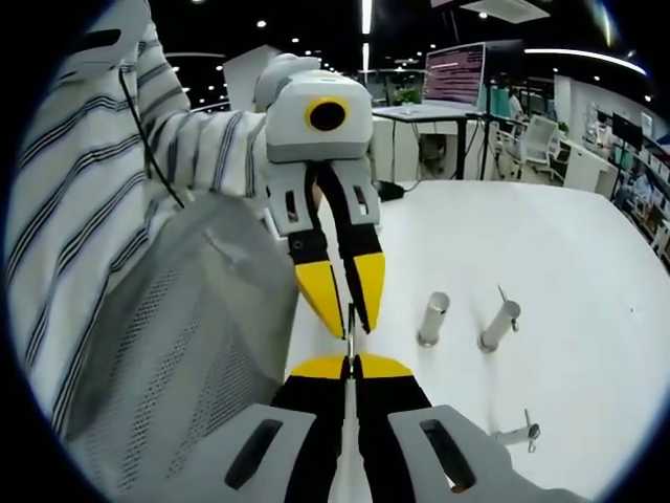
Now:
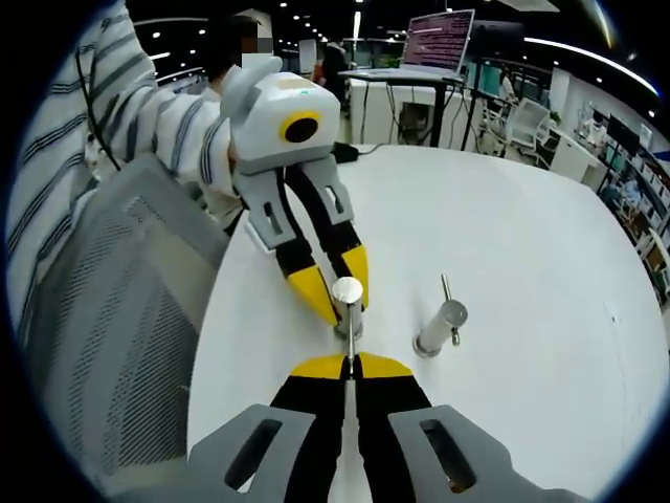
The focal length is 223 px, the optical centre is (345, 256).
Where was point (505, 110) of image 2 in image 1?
[517, 130]
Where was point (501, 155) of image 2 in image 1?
[519, 176]
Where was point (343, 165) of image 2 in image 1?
[388, 202]
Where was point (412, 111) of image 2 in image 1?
[431, 141]
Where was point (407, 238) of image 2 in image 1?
[457, 263]
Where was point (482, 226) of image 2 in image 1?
[513, 248]
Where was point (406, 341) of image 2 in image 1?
[469, 342]
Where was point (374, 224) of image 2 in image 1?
[429, 253]
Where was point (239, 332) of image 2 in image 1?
[327, 349]
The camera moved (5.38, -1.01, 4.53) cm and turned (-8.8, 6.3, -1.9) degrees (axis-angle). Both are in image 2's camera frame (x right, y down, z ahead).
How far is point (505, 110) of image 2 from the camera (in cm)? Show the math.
Same point in image 1: (517, 130)
Lens distortion: too large to triangulate
Estimated depth ~ 143.0 cm
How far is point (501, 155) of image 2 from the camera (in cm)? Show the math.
Same point in image 1: (519, 176)
Lens distortion: too large to triangulate
Estimated depth ~ 183.1 cm
